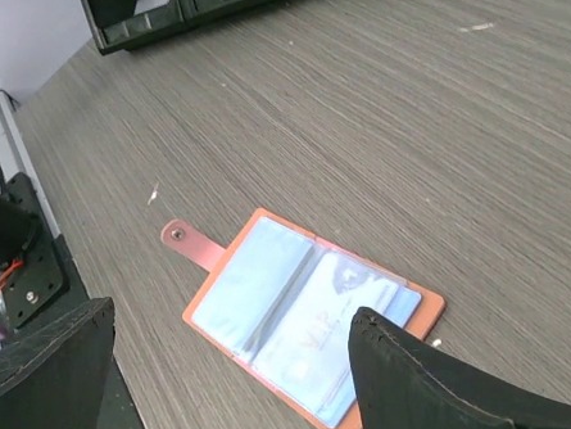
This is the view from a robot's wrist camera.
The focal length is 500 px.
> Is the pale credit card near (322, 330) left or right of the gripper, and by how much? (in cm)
right 5.5
